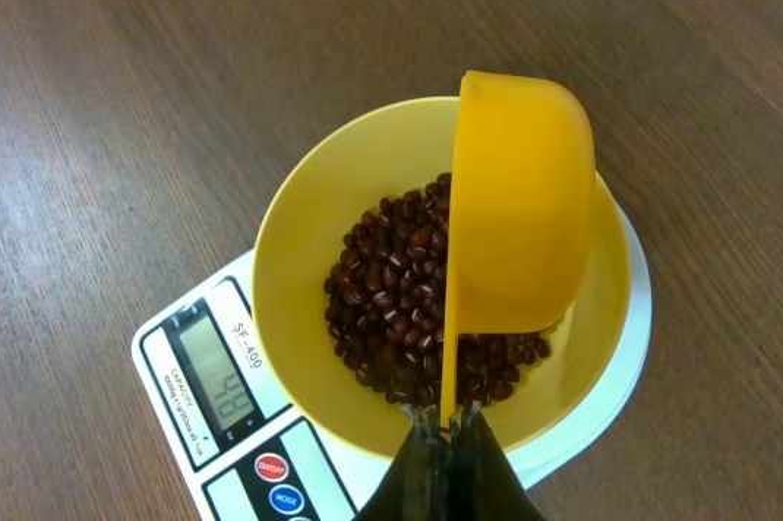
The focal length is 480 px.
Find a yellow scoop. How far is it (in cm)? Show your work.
Position in the image: (524, 147)
Endpoints: (449, 248), (585, 256)
Span in pixels = √((585 - 449)² + (256 - 248)²) = 136 px
True span ≈ 3.3 cm
Depth = focal length · true span / span in pixels = 480 · 3.3 / 136 = 11.6 cm
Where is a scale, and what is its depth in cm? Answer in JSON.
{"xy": [267, 469], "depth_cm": 19.7}
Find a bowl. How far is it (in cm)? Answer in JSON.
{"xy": [378, 160], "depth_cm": 18.0}
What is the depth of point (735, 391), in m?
0.213
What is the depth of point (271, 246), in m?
0.158
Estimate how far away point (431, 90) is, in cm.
26.6
